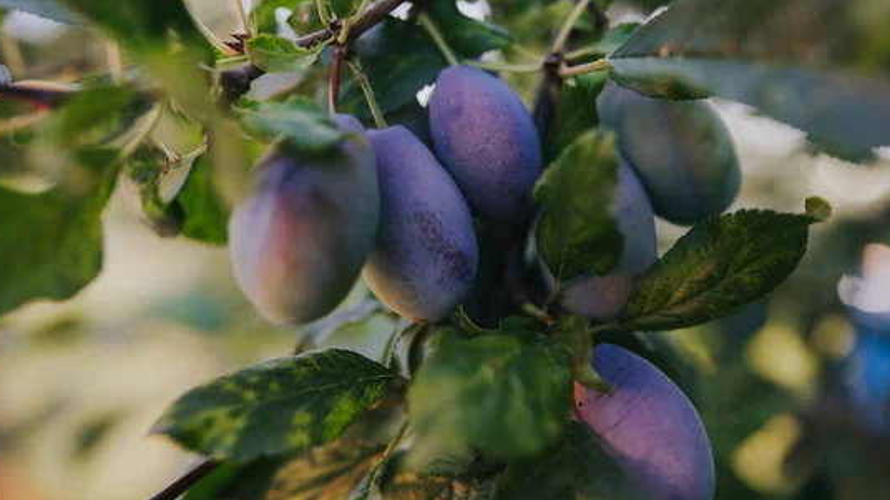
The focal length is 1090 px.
What's the actual width across the plum at (306, 228)?
Answer:
1.1 inches
Estimate the actual length of the green leaf at (276, 406).
Answer:
2.2 inches
What is the real-world size of the plum at (306, 228) at its longest?
Answer:
1.8 inches
